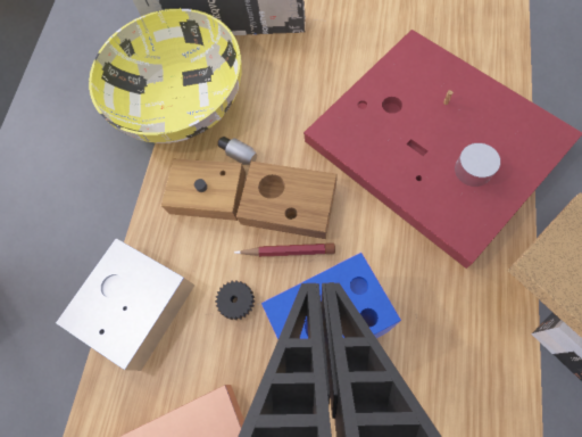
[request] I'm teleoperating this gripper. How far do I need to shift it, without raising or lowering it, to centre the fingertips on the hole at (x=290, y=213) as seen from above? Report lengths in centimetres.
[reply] ~12 centimetres
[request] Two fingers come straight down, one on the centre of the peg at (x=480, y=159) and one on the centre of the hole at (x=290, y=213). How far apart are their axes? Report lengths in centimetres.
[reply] ~17 centimetres
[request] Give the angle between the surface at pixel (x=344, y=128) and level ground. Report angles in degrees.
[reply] ~0 deg
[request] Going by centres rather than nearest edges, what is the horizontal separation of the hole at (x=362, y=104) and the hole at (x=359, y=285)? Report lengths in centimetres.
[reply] ~19 centimetres
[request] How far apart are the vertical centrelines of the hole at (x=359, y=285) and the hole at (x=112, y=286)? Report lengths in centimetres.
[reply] ~21 centimetres
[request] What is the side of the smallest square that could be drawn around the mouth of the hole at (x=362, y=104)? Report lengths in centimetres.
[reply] ~1 centimetre
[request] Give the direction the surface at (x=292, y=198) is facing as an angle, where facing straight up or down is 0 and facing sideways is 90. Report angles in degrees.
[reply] ~0 deg
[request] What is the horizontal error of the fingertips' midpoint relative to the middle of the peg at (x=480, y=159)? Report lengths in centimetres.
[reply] ~20 centimetres
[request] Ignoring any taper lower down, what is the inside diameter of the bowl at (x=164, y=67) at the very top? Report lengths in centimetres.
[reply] ~15 centimetres
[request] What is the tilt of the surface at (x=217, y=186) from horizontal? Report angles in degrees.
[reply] ~0 deg
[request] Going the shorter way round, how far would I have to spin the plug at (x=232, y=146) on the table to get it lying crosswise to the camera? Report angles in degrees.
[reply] ~33 deg
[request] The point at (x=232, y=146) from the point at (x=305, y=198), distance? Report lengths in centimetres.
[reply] ~9 centimetres
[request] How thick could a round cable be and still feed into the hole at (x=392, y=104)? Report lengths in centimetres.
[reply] ~2 centimetres
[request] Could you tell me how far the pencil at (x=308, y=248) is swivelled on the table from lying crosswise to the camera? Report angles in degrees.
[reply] ~1 deg
